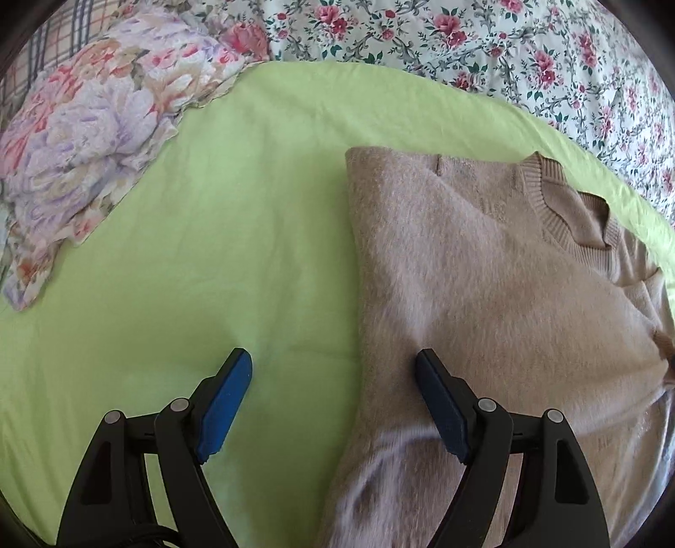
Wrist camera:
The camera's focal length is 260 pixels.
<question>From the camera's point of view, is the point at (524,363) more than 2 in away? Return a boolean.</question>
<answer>true</answer>
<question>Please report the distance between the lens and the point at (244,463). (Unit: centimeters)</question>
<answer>10.1 cm</answer>
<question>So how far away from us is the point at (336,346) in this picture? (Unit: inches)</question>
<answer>5.2 in</answer>
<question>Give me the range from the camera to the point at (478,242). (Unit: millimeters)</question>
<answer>145 mm</answer>
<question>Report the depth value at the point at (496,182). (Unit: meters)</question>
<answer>0.175 m</answer>
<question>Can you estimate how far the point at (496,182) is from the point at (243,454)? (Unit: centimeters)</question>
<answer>25.7 cm</answer>
